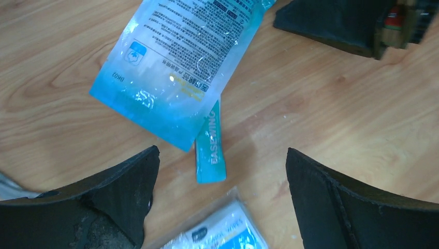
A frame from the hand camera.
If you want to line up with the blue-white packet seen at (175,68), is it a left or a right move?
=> left
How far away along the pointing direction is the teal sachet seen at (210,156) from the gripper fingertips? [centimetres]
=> 1.8cm
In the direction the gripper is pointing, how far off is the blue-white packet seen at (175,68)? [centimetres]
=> 6.8cm
